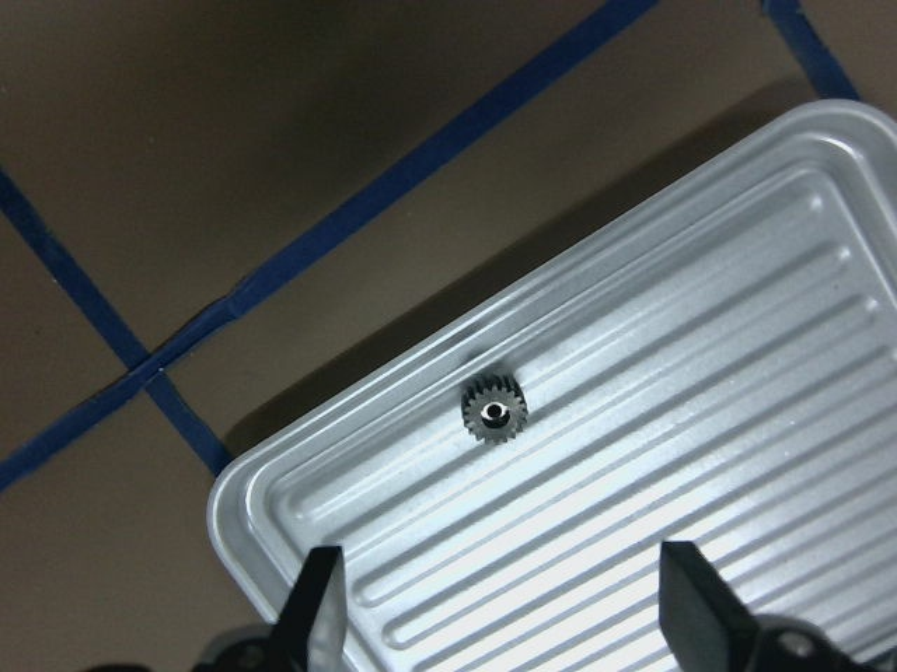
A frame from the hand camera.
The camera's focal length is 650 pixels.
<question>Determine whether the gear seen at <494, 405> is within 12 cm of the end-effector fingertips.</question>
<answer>yes</answer>
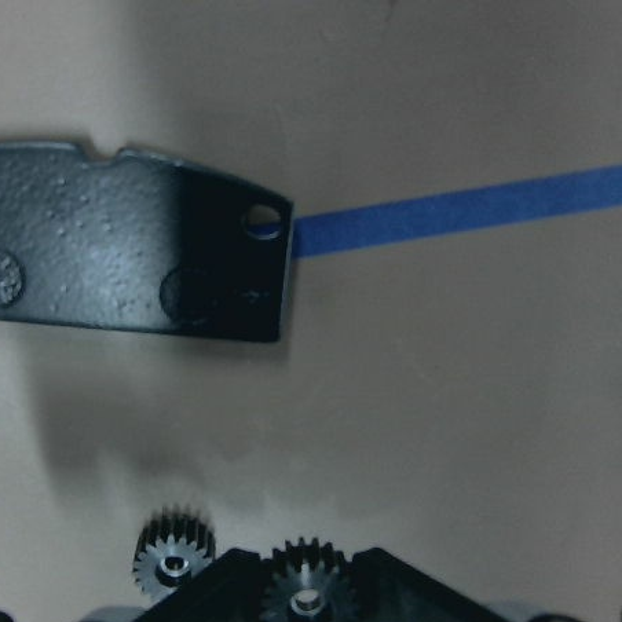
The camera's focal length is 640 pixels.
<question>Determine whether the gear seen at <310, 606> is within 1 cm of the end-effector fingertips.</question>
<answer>no</answer>
